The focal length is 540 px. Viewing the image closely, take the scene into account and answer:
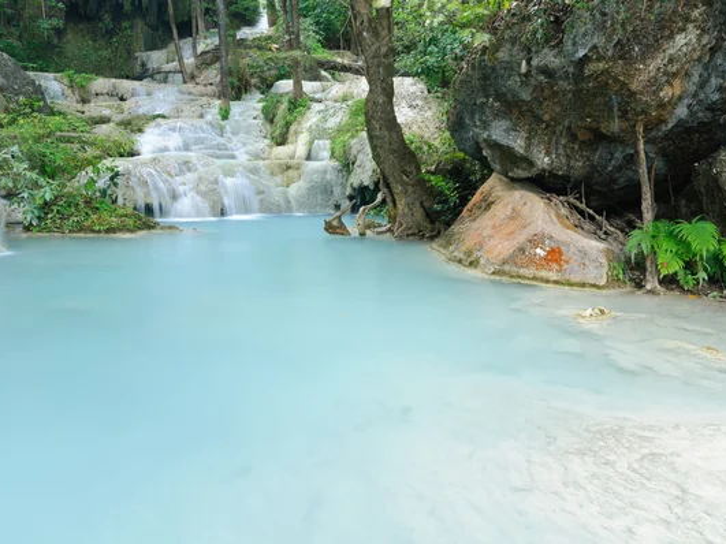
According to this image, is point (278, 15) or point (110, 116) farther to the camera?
point (278, 15)

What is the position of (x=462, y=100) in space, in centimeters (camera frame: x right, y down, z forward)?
(137, -236, 742)

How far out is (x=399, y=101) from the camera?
14249 mm

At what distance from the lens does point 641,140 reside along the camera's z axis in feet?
17.8

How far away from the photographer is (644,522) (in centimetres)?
188

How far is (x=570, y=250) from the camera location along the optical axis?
5652 mm

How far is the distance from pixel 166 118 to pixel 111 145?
5.48 m

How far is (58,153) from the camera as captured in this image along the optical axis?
33.8 ft

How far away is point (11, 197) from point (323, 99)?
12.1 meters

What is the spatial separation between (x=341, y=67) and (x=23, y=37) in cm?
1699

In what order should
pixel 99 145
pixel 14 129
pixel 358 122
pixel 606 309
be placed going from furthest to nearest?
pixel 358 122 > pixel 99 145 > pixel 14 129 > pixel 606 309

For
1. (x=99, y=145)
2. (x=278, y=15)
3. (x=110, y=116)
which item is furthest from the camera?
(x=278, y=15)

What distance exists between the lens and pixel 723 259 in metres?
4.92

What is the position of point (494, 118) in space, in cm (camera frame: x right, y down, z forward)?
(170, -200, 703)

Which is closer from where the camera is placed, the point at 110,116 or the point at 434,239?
the point at 434,239

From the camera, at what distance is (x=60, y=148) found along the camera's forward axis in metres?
10.6

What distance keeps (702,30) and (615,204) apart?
2421 millimetres

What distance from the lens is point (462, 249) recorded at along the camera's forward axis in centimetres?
694

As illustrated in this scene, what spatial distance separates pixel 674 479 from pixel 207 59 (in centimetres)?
2835

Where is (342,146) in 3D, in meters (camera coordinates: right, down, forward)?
(-0.55, -3.35, 14.40)

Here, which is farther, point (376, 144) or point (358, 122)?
point (358, 122)

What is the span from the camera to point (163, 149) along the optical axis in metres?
16.2

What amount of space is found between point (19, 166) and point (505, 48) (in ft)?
27.1
